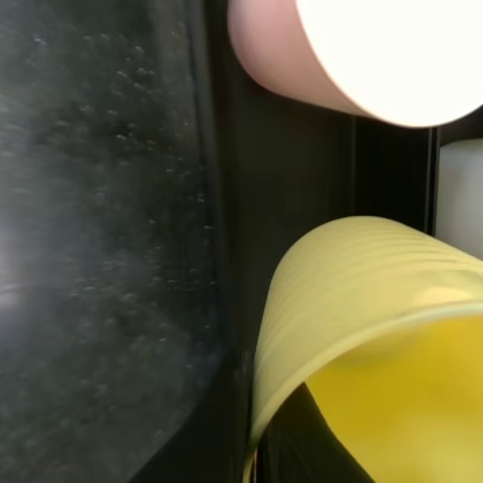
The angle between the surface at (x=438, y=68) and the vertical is 85°.
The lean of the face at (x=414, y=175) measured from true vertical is 3°.
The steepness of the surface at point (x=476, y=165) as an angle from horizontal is 84°.
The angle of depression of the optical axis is 65°.
